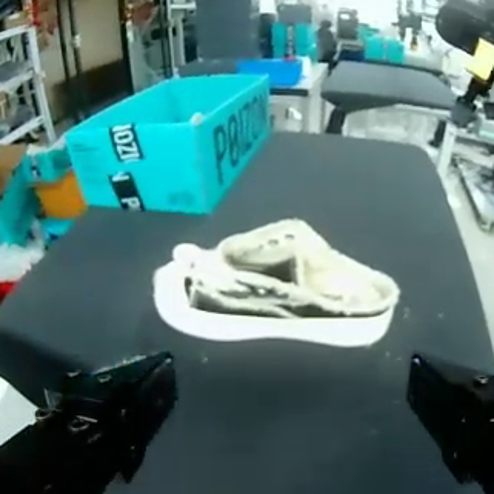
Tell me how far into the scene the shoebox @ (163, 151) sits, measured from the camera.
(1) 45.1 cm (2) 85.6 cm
(1) 45.1 cm
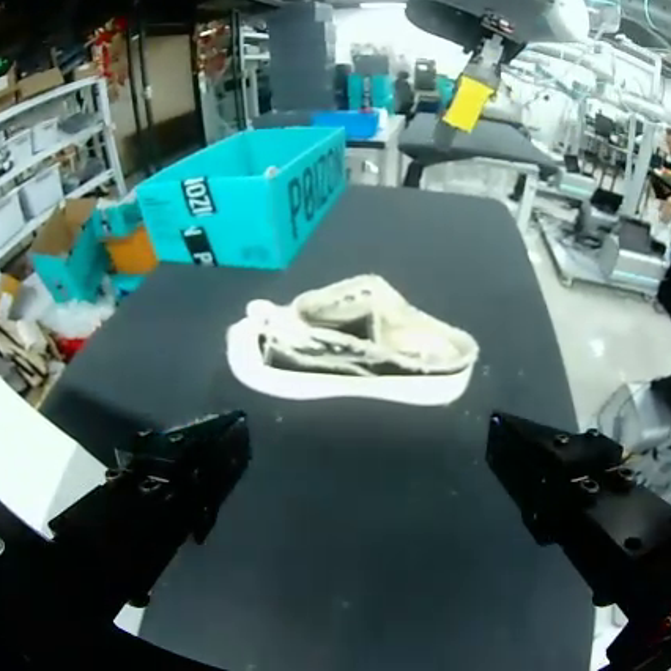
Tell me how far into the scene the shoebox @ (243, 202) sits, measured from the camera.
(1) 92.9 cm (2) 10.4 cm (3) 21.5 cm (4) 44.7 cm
(4) 44.7 cm
